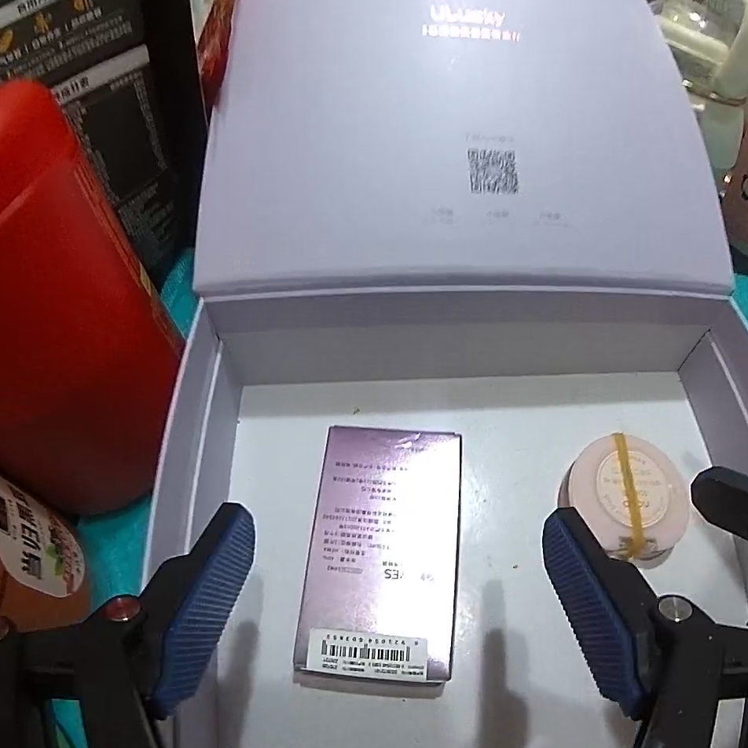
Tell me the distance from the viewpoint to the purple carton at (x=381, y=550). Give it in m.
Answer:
0.152 metres
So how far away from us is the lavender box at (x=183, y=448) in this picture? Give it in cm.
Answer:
14.1 centimetres
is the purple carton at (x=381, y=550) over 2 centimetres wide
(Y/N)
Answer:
Y
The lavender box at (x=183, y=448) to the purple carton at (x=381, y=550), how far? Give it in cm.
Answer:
7.2 centimetres
